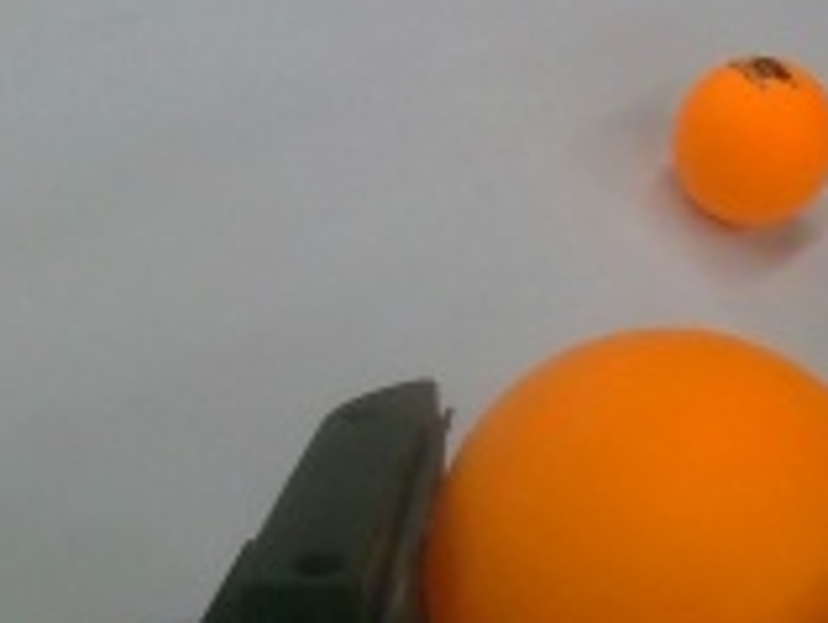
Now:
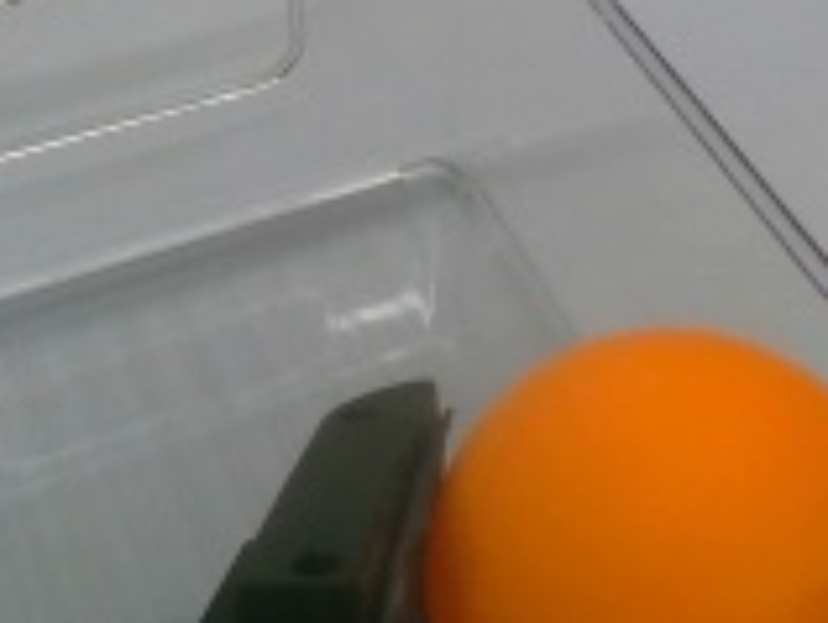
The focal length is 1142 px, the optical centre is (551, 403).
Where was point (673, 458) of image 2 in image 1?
moved
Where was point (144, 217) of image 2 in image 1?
out of view
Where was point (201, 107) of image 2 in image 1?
out of view
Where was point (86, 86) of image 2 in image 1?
out of view
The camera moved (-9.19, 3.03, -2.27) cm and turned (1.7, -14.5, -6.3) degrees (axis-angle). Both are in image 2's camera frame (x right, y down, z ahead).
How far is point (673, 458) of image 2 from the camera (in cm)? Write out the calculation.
In image 1: it moved, so can't triangulate
Depth by eye ≈ 7.1 cm
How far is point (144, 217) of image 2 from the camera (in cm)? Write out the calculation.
In image 1: out of view, so can't triangulate
Depth by eye ≈ 24.9 cm
